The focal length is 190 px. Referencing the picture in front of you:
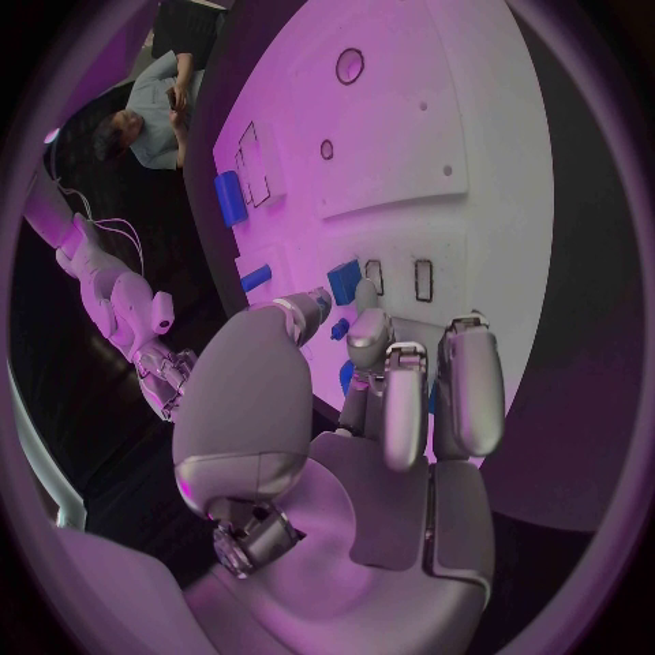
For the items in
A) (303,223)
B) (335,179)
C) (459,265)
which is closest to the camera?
(459,265)

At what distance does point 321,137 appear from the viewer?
10.8 cm

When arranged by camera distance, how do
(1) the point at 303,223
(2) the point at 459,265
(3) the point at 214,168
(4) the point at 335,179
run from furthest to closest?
(3) the point at 214,168, (1) the point at 303,223, (4) the point at 335,179, (2) the point at 459,265

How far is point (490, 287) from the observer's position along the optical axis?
3.36 inches

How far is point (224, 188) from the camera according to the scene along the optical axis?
0.19m

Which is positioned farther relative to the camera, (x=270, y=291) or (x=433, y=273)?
(x=270, y=291)

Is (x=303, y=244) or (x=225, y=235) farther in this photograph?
(x=225, y=235)

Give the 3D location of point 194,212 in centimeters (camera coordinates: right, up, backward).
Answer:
(-38.0, 26.0, -39.6)

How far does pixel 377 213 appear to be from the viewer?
116 millimetres

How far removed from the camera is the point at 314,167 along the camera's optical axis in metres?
0.12

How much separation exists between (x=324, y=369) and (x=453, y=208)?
230 millimetres

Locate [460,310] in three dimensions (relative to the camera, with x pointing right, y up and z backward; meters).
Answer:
(0.082, 0.009, -0.100)

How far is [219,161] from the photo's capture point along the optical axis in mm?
217

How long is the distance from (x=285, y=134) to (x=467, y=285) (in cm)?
17.8

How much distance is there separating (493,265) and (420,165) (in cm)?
6.1

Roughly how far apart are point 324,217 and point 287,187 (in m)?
0.06

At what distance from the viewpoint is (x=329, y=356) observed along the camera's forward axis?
248 mm

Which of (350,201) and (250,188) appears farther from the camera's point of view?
(250,188)

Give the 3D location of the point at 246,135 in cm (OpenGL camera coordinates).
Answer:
(-8.5, 15.6, -13.7)

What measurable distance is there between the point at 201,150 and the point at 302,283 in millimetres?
325

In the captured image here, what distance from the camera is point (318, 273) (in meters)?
0.18

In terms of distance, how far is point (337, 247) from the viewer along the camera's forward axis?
147 mm
